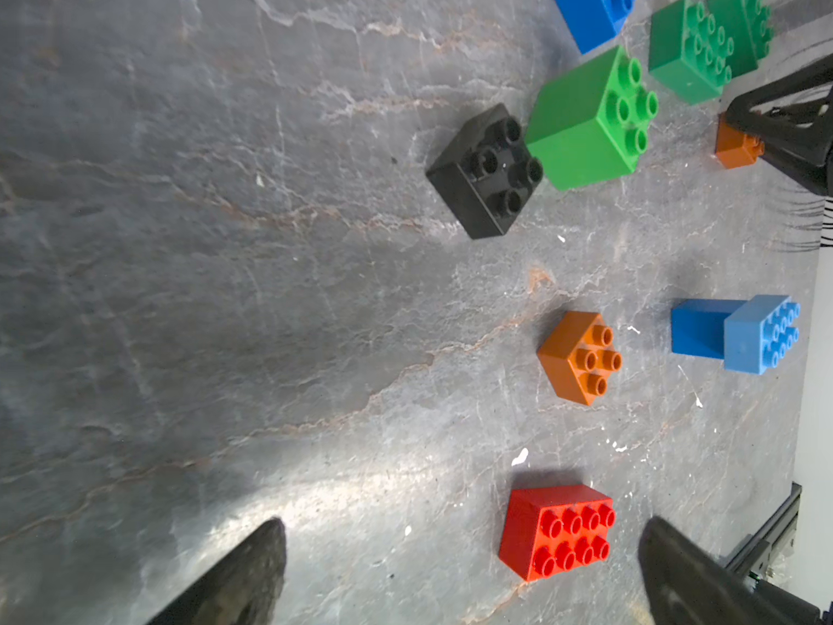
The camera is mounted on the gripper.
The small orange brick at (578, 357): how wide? roughly 3.6cm
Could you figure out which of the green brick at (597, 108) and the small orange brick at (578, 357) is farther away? the small orange brick
